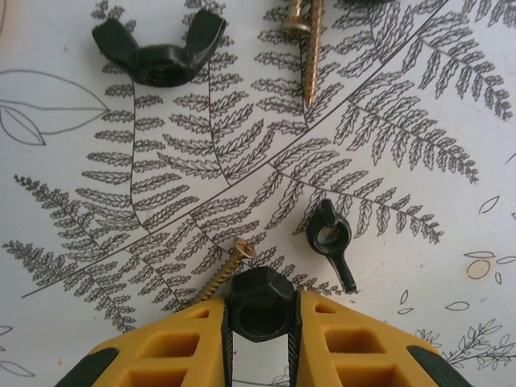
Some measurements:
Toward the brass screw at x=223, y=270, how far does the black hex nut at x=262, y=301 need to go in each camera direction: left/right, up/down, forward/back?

Left: 1 cm / up: 1 cm / forward: 0 cm

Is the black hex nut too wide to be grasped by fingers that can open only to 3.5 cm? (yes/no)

No

